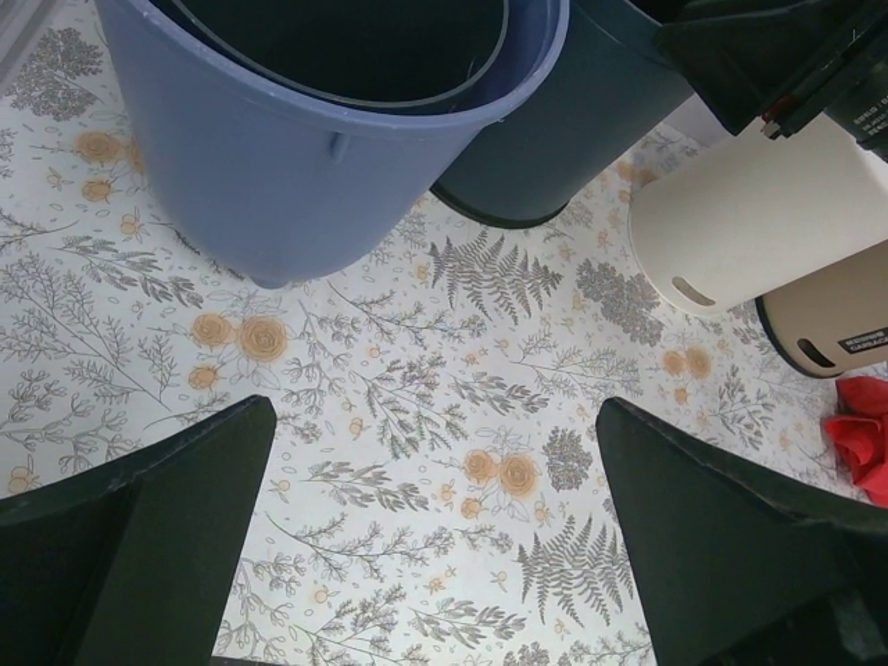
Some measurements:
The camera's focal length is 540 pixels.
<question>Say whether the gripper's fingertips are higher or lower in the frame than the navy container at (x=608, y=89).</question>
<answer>lower</answer>
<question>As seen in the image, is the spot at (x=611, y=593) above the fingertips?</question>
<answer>no</answer>
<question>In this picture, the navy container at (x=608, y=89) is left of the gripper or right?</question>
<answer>right</answer>
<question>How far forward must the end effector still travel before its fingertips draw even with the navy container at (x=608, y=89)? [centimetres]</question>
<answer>30.1</answer>
